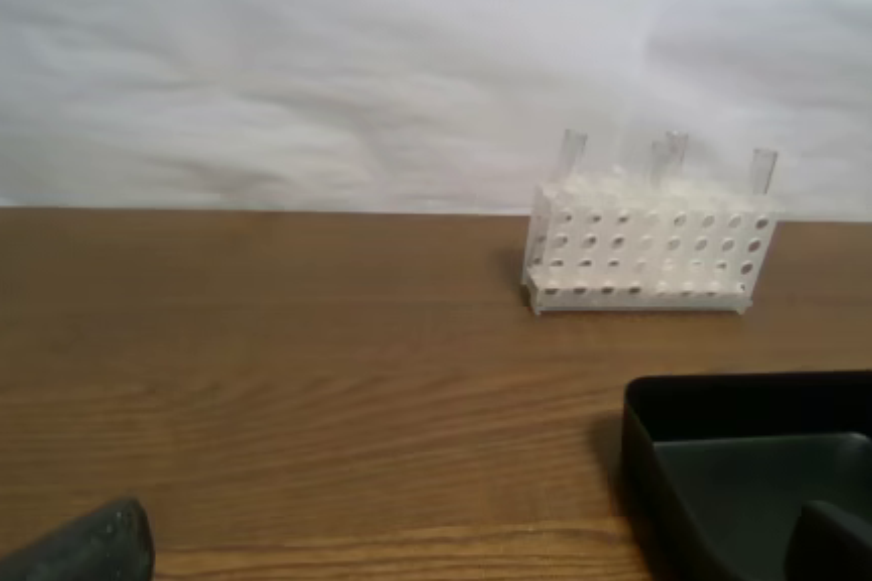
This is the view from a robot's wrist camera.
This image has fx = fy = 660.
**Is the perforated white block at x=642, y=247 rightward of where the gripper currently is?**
yes

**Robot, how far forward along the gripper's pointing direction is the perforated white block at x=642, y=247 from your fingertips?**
38.6 cm

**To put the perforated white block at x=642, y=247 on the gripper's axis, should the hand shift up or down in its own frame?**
down

